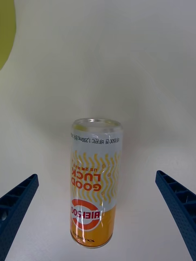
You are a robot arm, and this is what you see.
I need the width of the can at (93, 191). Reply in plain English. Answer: About 0.047 meters, judging by the image.
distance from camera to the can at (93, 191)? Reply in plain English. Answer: Its depth is about 0.152 meters.
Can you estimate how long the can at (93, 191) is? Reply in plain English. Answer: 0.140 meters, roughly.
